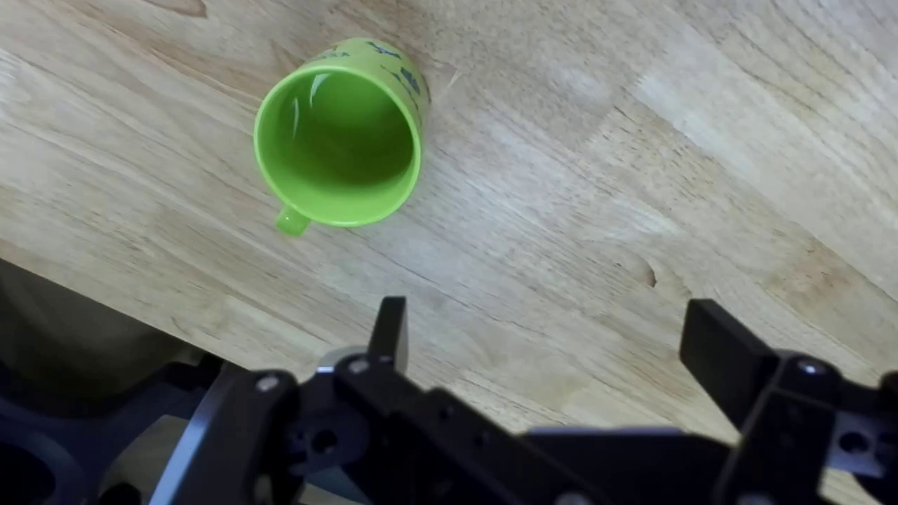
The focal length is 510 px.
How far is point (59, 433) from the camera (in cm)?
121.8
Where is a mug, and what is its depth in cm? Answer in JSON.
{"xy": [341, 139], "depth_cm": 34.8}
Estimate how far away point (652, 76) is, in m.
0.332
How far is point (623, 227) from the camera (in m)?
0.389
